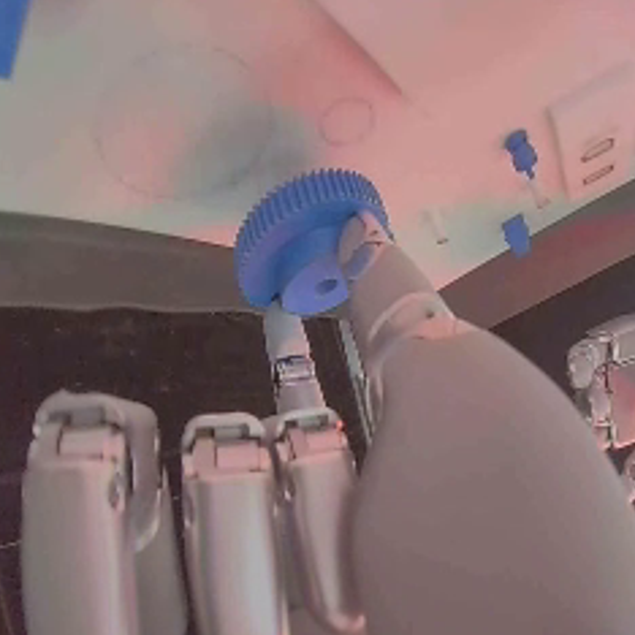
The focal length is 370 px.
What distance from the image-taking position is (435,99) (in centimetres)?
13.1

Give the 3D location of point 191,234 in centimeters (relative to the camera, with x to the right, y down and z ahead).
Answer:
(-6.6, -3.5, 18.7)

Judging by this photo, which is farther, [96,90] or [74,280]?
[74,280]

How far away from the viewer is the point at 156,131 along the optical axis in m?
0.125

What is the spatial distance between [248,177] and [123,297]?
4.49 inches

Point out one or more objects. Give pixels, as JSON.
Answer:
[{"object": "blue toothed gear", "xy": [313, 240]}]

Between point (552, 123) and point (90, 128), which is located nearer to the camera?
point (90, 128)

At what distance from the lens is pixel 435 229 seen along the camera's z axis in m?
0.246

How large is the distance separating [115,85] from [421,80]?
10.3 centimetres

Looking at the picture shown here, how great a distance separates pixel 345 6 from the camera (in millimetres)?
92

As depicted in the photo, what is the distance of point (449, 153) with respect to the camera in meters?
0.183

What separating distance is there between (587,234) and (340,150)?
350 millimetres

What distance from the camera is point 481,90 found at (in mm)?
145

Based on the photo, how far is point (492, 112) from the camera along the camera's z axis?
15.9 centimetres

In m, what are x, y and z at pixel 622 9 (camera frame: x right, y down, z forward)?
(0.121, -0.113, 0.101)

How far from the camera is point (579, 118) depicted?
0.515 feet

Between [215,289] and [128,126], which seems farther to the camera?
[215,289]

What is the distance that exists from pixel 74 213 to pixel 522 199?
0.918 ft
